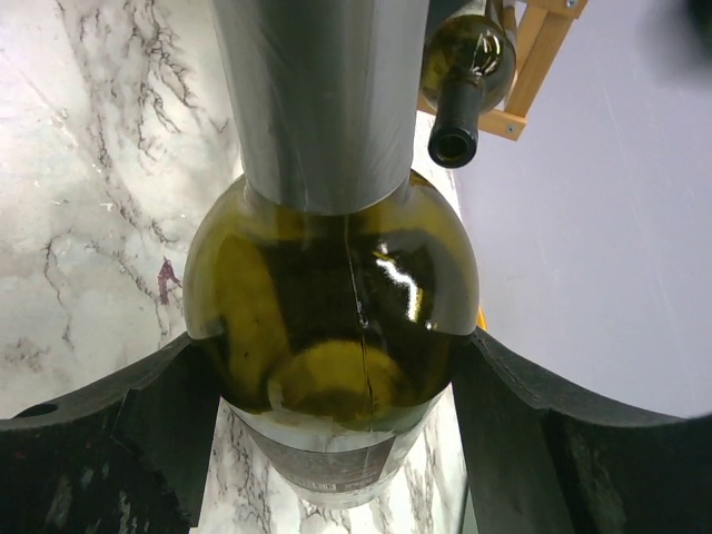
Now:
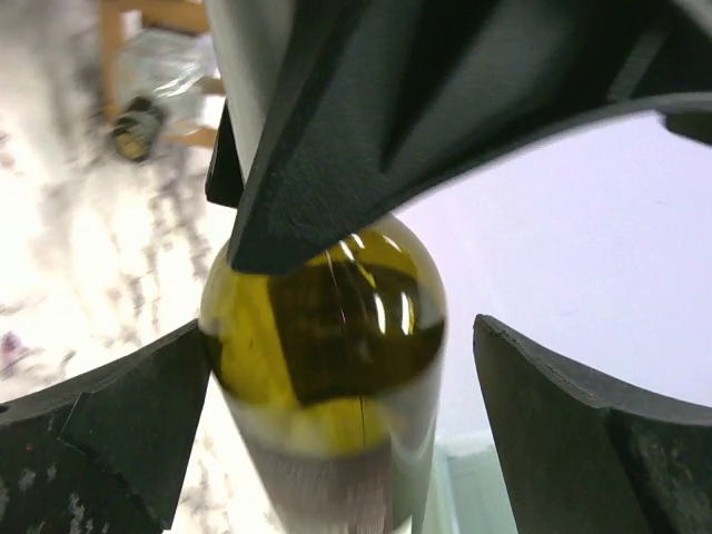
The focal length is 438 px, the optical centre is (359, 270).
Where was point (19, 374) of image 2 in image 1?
[172, 302]
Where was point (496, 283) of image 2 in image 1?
[675, 288]
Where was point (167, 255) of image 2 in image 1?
hidden
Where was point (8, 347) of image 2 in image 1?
[165, 275]
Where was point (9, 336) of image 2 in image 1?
[166, 265]
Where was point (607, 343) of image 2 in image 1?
out of view
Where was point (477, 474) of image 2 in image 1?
hidden
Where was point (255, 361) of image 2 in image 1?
moved
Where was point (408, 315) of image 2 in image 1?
moved
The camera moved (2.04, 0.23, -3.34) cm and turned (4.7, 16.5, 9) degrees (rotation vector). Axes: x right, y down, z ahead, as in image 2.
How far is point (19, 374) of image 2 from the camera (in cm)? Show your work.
Match in image 1: (172, 302)
Lens distortion: small
Corrected for the turn = (172, 302) rotated by (-4.7, -16.5, -9) degrees = (6, 395)
Parallax in y = 395 - 374 = 21 px
Pixels from centre = 395 - 270 = 125 px
Depth = (focal length * move down - pixels from centre * move ahead) / parallax = (438 * 0.23 - 125 * (-3.34)) / 21 = (100.74 - (-417.5)) / 21 = 518.24 / 21 = 24.7 cm
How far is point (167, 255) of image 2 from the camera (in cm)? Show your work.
Match in image 1: hidden, so can't triangulate
Depth by eye: about 40.0 cm
